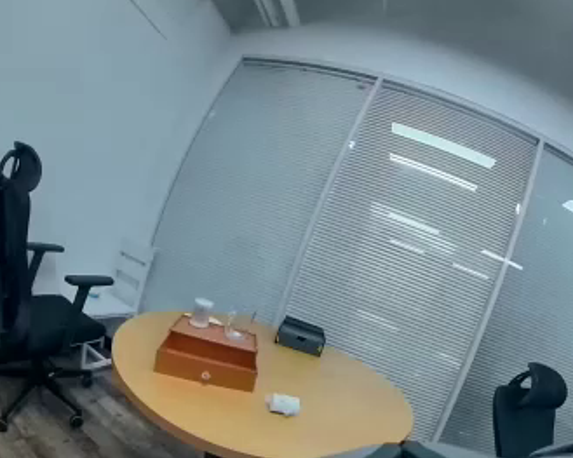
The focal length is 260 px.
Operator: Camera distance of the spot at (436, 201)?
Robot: 1294 millimetres.
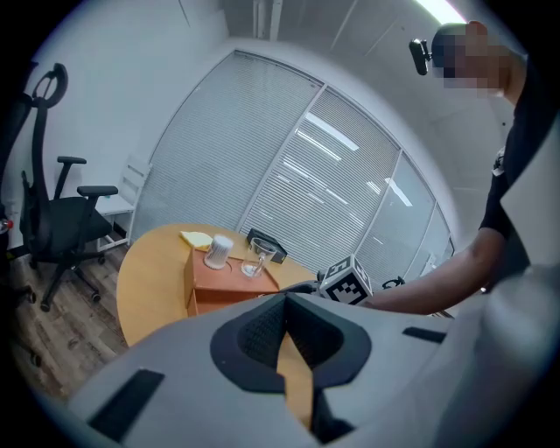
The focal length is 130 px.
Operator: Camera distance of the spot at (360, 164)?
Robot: 1069 millimetres.
